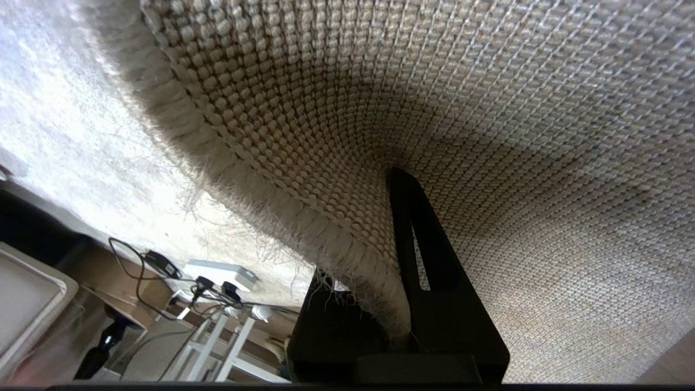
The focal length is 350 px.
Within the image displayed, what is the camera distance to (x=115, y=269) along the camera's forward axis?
38.30 inches

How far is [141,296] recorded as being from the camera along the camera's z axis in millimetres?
975

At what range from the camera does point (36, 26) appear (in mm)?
321

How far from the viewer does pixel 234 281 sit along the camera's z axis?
2.235ft

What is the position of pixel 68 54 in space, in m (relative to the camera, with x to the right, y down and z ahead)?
(-0.266, -0.142, 0.337)

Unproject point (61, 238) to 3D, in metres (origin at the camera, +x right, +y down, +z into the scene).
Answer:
(-0.762, 0.098, 0.944)

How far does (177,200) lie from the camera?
531 millimetres

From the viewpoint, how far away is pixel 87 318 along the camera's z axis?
1.32 meters

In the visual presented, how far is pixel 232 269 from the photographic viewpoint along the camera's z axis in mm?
673

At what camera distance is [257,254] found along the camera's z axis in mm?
587

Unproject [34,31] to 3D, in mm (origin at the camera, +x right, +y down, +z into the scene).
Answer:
(-289, -159, 328)

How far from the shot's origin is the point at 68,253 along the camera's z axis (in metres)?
0.94
